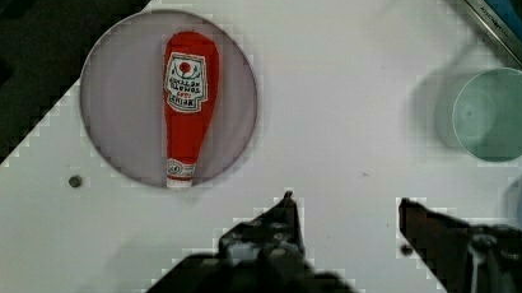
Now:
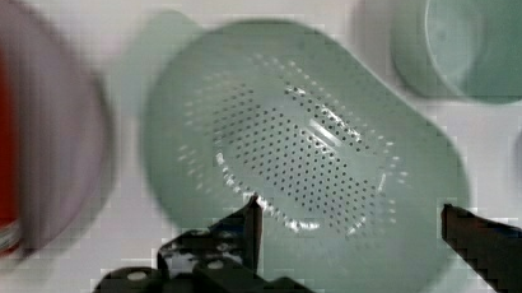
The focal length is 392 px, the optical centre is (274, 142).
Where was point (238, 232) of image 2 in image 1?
on the gripper
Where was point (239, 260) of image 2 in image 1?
on the gripper
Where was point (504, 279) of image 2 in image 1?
on the gripper
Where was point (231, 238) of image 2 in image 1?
on the gripper
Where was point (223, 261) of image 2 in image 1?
on the gripper
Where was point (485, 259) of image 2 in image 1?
on the gripper
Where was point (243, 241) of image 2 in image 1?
on the gripper
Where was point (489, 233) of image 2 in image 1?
on the gripper
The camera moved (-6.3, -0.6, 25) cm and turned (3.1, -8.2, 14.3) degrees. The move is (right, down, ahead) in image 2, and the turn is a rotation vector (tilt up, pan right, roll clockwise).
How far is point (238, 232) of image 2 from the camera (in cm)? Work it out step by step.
Match in image 1: it moves with the camera, so can't triangulate
Estimated depth ≈ 12.6 cm
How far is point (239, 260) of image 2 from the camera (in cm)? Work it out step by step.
Match in image 1: it moves with the camera, so can't triangulate
Estimated depth ≈ 10.9 cm
